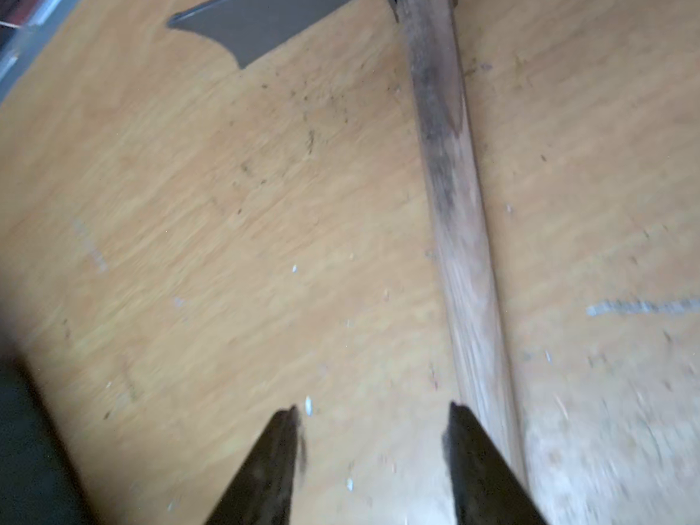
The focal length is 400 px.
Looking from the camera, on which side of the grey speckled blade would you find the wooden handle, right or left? right
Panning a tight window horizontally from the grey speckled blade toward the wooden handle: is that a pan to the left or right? right
